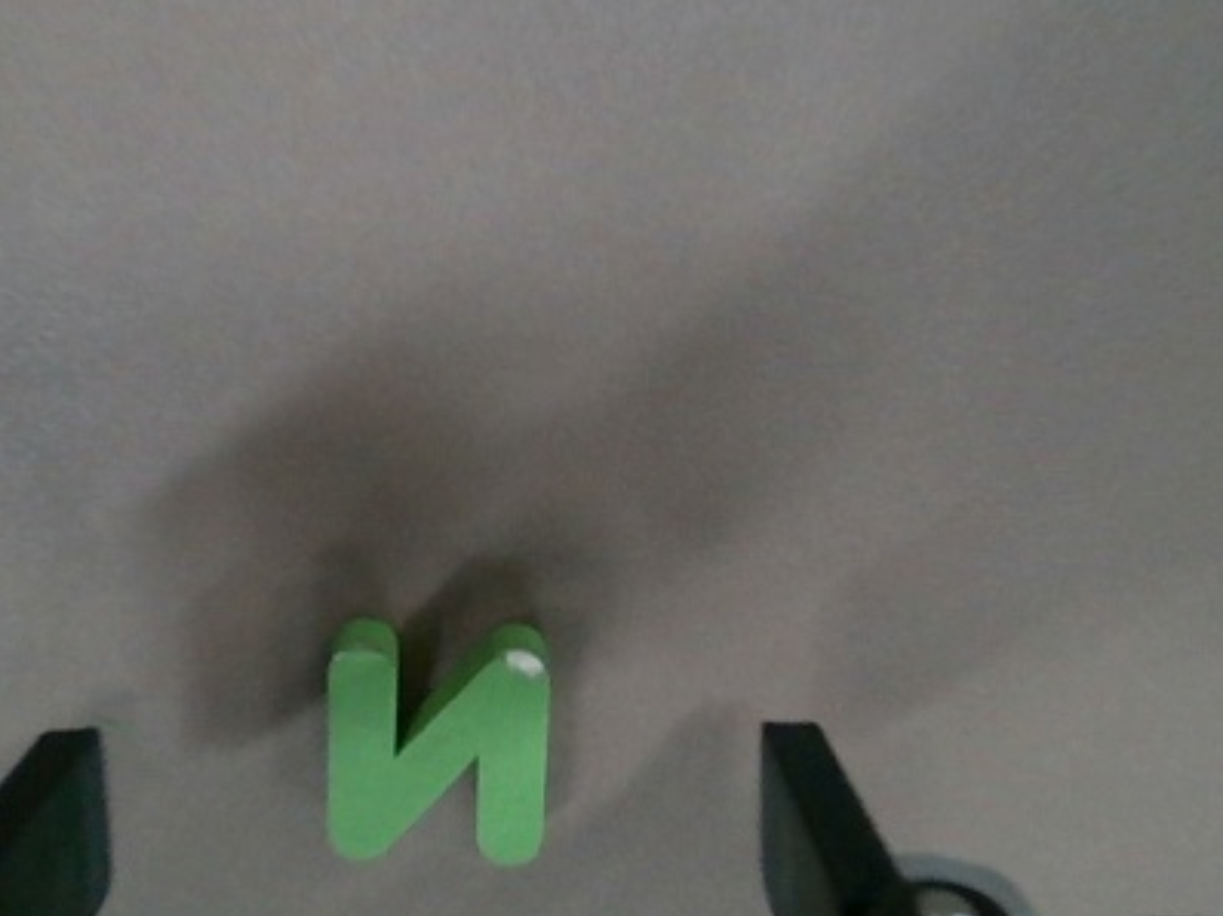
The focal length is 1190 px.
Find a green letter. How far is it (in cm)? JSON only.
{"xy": [487, 717], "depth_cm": 15.7}
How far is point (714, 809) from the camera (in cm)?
17.1
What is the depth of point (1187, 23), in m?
0.148
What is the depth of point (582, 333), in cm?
15.6
